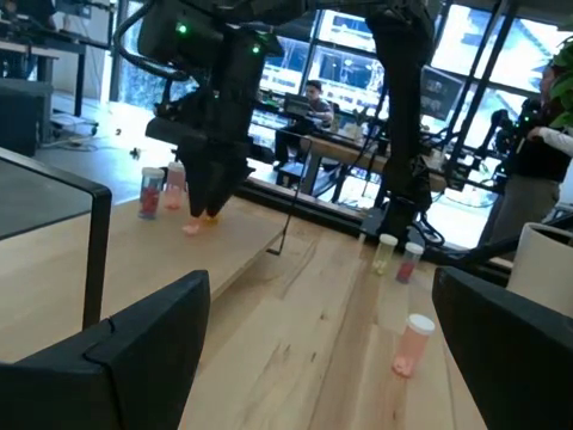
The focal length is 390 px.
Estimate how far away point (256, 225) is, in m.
0.565
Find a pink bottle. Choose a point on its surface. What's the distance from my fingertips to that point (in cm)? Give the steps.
Where the fingertips would meet: pixel (321, 286), depth ~ 11.0 cm
Pink bottle: pixel (420, 326), depth ~ 38.1 cm
Ahead = object depth - fingertip depth = 38.1 - 11.0 = 27.1 cm
Right of the fingertips ~ 12.4 cm
Down from the fingertips ~ 8.7 cm
Total distance = sqrt(ahead**2 + right**2 + down**2) = sqrt(27.1**2 + 12.4**2 + 8.7**2) = 31.0 cm
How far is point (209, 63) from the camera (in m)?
0.400
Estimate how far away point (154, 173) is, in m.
0.499
